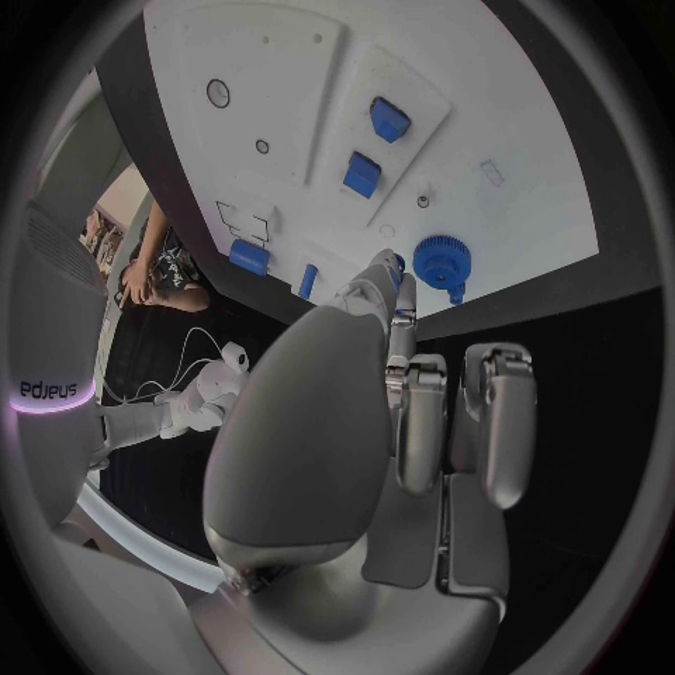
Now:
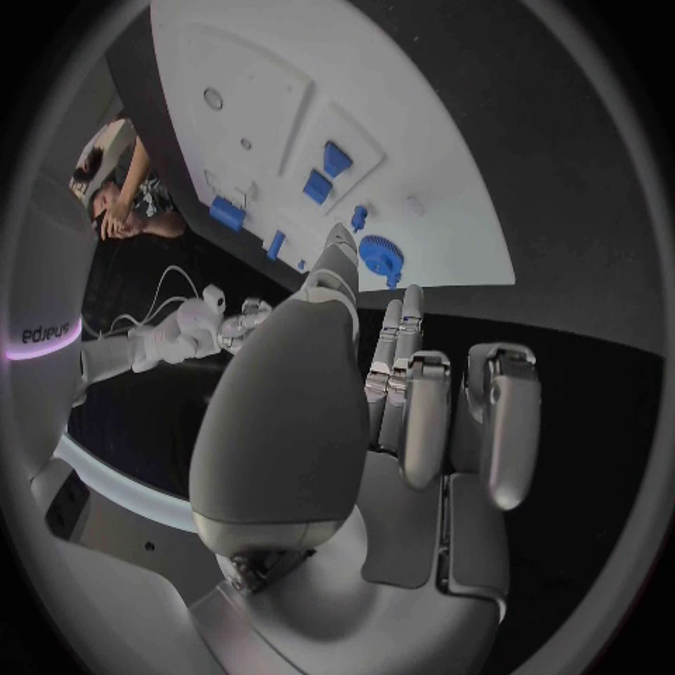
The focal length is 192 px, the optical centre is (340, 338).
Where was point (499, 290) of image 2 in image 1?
[580, 268]
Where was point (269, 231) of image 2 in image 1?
[298, 269]
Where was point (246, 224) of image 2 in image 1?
[271, 269]
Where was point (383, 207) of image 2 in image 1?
[446, 189]
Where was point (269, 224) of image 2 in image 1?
[297, 260]
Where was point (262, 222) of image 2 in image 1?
[289, 261]
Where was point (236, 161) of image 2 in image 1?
[252, 180]
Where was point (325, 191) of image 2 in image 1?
[374, 178]
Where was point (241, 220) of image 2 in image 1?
[264, 263]
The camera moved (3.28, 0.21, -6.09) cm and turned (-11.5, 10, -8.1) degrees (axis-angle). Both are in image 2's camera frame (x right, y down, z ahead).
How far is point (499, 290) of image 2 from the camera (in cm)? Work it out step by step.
Same point in image 1: (580, 268)
Lens distortion: too large to triangulate
Depth ≈ 18.6 cm
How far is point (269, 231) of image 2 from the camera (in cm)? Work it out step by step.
Same point in image 1: (298, 269)
Lens distortion: too large to triangulate
Depth ≈ 32.7 cm
